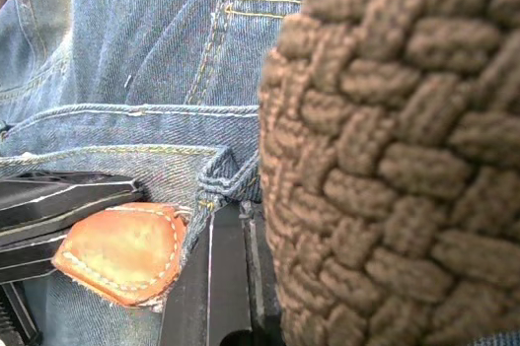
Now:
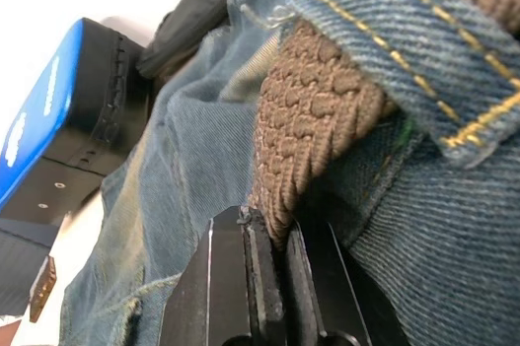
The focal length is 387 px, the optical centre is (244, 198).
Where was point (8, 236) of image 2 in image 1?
out of view
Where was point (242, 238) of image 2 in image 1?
on the gripper
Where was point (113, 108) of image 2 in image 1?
out of view
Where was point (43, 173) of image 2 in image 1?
out of view
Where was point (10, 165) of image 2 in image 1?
out of view
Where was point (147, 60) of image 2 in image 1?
out of view
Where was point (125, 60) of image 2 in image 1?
out of view
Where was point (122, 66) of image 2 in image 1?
out of view
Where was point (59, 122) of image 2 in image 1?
out of view
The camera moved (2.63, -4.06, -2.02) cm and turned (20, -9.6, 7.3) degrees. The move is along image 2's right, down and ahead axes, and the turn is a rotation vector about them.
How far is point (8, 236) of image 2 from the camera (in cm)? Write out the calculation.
In image 1: out of view, so can't triangulate
Depth ≈ 85.2 cm
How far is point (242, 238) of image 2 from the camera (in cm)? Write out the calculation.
In image 1: it moves with the camera, so can't triangulate
Depth ≈ 7.4 cm
